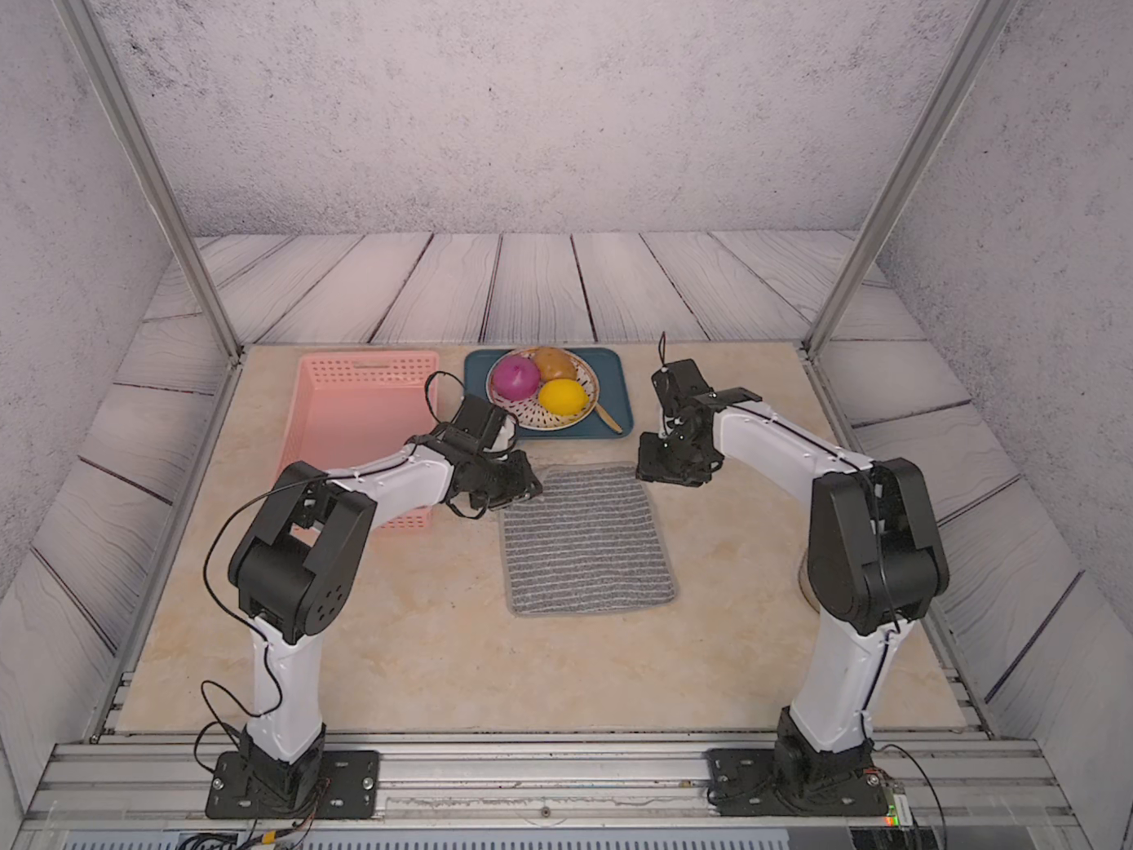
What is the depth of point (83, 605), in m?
0.82
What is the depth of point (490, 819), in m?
0.73
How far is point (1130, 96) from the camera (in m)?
0.65
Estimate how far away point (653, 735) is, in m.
0.81
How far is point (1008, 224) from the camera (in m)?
0.81
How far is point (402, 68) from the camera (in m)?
0.88
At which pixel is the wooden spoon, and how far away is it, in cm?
(601, 412), 112.5 cm
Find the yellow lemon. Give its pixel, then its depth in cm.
(559, 396), 110.0 cm
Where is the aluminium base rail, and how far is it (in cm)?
(940, 783), 75.5 cm
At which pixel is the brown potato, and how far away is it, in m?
(555, 363), 1.138 m
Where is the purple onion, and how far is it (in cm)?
(515, 378), 109.5 cm
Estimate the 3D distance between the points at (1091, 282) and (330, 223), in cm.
103.8
